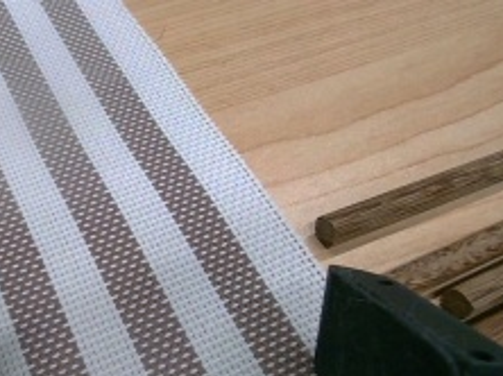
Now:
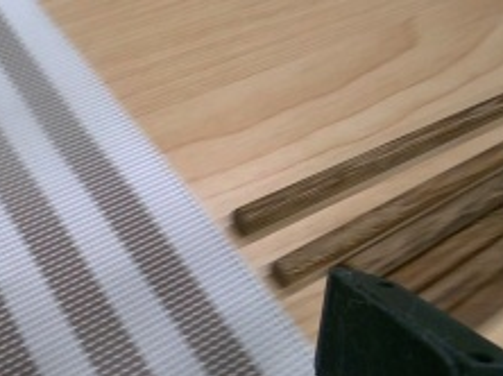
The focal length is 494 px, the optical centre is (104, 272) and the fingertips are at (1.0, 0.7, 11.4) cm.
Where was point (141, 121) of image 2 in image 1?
[217, 116]
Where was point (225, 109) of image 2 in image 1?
[312, 108]
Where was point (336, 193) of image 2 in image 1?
[441, 204]
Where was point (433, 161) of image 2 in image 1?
out of view
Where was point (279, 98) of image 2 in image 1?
[375, 97]
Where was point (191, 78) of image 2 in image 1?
[275, 71]
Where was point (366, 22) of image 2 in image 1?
[479, 16]
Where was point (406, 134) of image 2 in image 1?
out of view
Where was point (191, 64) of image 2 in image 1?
[275, 57]
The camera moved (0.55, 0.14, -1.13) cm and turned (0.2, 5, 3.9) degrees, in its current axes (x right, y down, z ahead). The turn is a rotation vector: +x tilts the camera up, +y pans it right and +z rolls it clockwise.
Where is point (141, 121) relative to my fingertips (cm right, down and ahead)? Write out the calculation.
Match in image 1: (217, 116)
Lens distortion: small
Corrected for the turn = (217, 116) rotated by (-0.2, -5, -3.9) degrees = (162, 114)
Parallax in x = 162 − 141 = 21 px
Pixels from centre = 162 − 104 = 58 px
Depth = (focal length × move right − pixels from centre × move ahead) / parallax = (494 × 0.55 − 58 × (-1.13)) / 21 = (271.7 − (-65.54)) / 21 = 337.24 / 21 = 16.1 cm
Right of the camera = (x − centre x) × depth / focal length = (141 − 104) × 16.1 / 494 = 1.2 cm
Down from the camera = (y − centre y) × depth / focal length = (121 − 272) × 16.1 / 494 = -4.9 cm
Offset = (right, down, depth) − fingertips = (1.2, -4.9, 16.1) − (1.0, 0.7, 11.4) = (0.2, -5.6, 4.7) cm
Between the fingers? no
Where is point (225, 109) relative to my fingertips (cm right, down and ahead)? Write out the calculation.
Match in image 1: (312, 108)
Lens distortion: small
Corrected for the turn = (312, 108) rotated by (-0.2, -5, -3.9) degrees = (252, 103)
Parallax in x = 252 − 225 = 27 px
Pixels from centre = 252 − 104 = 148 px
Depth = (focal length × move right − pixels from centre × move ahead) / parallax = (494 × 0.55 − 148 × (-1.13)) / 27 = (271.7 − (-167.24)) / 27 = 438.94 / 27 = 16.3 cm
Right of the camera = (x − centre x) × depth / focal length = (225 − 104) × 16.3 / 494 = 4.0 cm
Down from the camera = (y − centre y) × depth / focal length = (109 − 272) × 16.3 / 494 = -5.4 cm
Offset = (right, down, depth) − fingertips = (4.0, -5.4, 16.3) − (1.0, 0.7, 11.4) = (3.0, -6.1, 4.9) cm
Between the fingers? no
